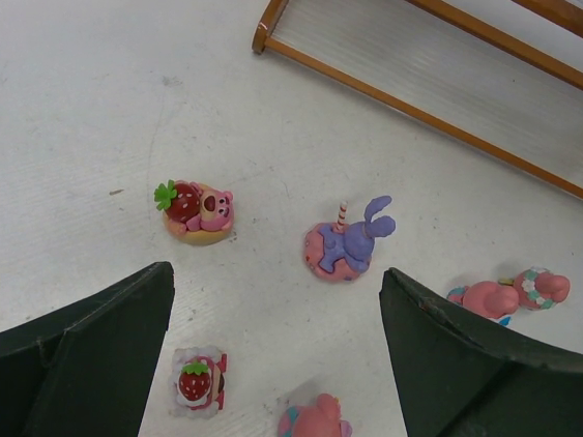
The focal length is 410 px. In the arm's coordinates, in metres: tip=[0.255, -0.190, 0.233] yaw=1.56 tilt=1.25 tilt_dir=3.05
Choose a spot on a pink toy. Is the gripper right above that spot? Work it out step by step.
Pink toy: at (313, 433)
Where the gripper would land: (223, 334)
Offset right in the image ≈ 0.066 m
Offset up in the image ≈ -0.071 m
Image right, in the arm's axes = (cos(yaw), sin(yaw)) = (cos(1.56), sin(1.56)) = (0.011, 1.000)
Image up, in the arm's axes = (-sin(yaw), cos(yaw)) = (-1.000, 0.011)
Move = offset right × image right + offset up × image up = 0.066 × (0.011, 1.000) + (-0.071) × (-1.000, 0.011) = (0.072, 0.065) m
New position = tip + move = (0.255, -0.190) + (0.072, 0.065) = (0.327, -0.125) m
Distance to move = √(0.072² + 0.065²) = 0.097 m
Lined up (within 0.02 m)? 0.097 ≥ 0.02, so no
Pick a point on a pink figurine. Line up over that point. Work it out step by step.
Pink figurine: at (492, 300)
Where the gripper would land: (223, 334)
Offset right in the image ≈ 0.225 m
Offset up in the image ≈ 0.032 m
Image right, in the arm's axes = (cos(yaw), sin(yaw)) = (cos(1.56), sin(1.56)) = (0.011, 1.000)
Image up, in the arm's axes = (-sin(yaw), cos(yaw)) = (-1.000, 0.011)
Move = offset right × image right + offset up × image up = 0.225 × (0.011, 1.000) + 0.032 × (-1.000, 0.011) = (-0.030, 0.225) m
New position = tip + move = (0.255, -0.190) + (-0.030, 0.225) = (0.225, 0.035) m
Distance to move = √((-0.030)² + 0.225²) = 0.227 m
Lined up before the move (within 0.02 m)? 0.227 ≥ 0.02, so no
